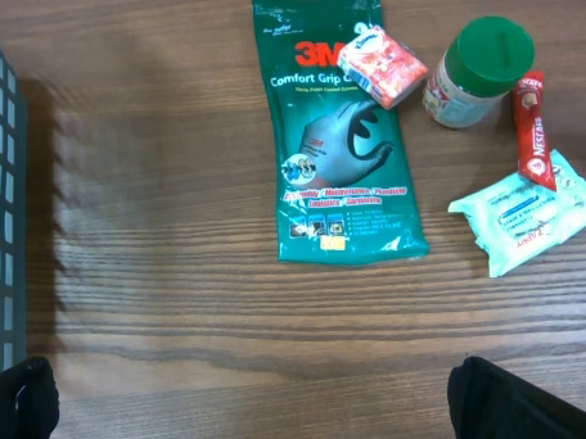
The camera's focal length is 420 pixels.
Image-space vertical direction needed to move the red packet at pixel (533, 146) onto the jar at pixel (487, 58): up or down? up
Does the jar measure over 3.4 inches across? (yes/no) no
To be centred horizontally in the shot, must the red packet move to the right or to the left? left
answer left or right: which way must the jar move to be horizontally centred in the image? left
